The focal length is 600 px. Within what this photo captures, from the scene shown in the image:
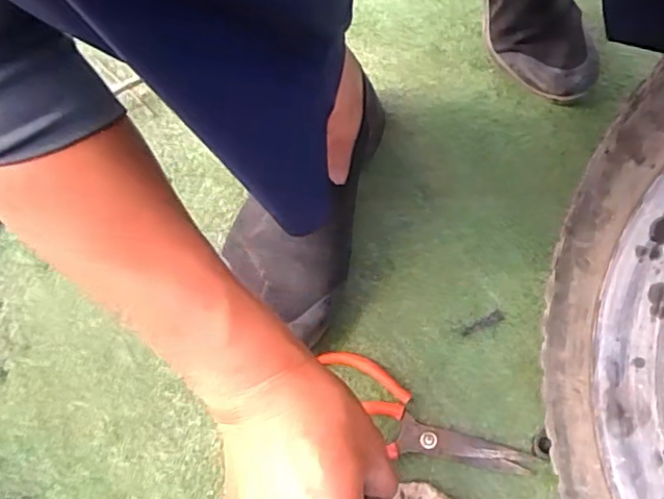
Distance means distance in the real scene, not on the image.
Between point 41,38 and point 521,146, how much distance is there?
1.278ft

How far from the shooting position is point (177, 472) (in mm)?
471

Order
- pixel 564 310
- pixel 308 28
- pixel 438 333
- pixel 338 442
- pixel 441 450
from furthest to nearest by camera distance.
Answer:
pixel 438 333
pixel 441 450
pixel 564 310
pixel 338 442
pixel 308 28

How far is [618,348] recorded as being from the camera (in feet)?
1.190

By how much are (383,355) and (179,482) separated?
0.579ft

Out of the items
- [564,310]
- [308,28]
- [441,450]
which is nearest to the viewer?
[308,28]

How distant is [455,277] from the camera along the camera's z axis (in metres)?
0.507

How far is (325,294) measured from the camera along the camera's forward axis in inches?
18.87

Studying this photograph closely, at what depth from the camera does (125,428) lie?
491 mm

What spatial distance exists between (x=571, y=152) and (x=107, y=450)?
46.7 centimetres

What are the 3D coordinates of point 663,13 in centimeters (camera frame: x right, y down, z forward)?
(26.6, -19.0, 45.5)

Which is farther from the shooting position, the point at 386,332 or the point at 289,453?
the point at 386,332

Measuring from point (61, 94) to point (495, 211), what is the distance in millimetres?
345

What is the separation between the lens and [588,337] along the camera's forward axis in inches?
14.69

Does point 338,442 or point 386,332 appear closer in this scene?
point 338,442

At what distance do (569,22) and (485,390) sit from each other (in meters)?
0.388

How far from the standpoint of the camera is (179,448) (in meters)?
0.479

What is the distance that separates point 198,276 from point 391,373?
203 mm

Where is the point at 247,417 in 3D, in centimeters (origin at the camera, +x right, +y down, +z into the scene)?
(-4.5, 9.5, 35.1)

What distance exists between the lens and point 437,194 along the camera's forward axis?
1.765ft

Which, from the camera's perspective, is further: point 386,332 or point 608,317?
point 386,332

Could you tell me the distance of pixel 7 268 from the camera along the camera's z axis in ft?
1.861

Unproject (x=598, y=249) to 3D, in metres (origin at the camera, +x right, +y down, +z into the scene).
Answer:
(0.170, 0.000, 0.361)
